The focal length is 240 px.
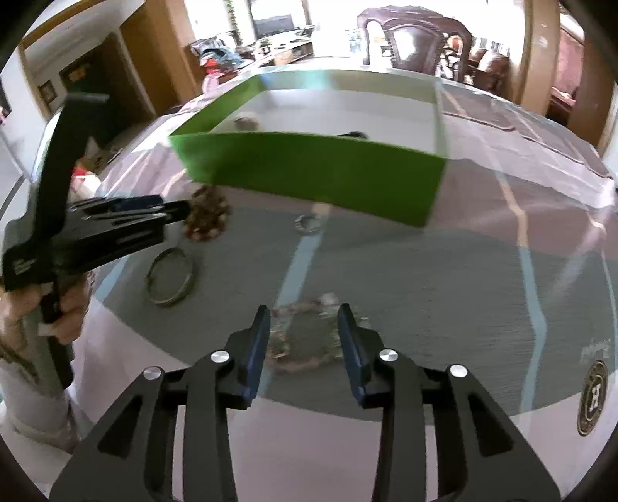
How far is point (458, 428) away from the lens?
0.042 meters

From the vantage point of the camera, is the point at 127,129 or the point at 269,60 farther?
the point at 127,129

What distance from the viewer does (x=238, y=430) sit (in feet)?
0.399

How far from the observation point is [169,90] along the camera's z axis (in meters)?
2.574

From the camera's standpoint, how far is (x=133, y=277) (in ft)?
0.671

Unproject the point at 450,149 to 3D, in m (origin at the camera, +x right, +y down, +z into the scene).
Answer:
(0.188, -0.132, 0.247)

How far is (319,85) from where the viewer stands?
11.55 inches

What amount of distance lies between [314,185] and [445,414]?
0.187 meters

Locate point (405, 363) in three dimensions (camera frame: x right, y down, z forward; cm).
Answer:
(3.4, 3.9, 7.0)

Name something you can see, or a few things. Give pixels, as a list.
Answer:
- pale bead bracelet [309,336]

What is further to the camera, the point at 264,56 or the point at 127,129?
the point at 127,129

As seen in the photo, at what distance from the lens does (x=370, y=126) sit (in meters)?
0.280

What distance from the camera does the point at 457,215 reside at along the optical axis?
0.189 m

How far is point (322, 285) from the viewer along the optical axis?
0.173 meters

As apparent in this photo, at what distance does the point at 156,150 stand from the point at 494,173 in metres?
0.542

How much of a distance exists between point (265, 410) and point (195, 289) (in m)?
0.114

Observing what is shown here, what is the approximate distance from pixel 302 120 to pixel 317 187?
176 millimetres

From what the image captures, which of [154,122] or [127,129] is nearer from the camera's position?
[154,122]
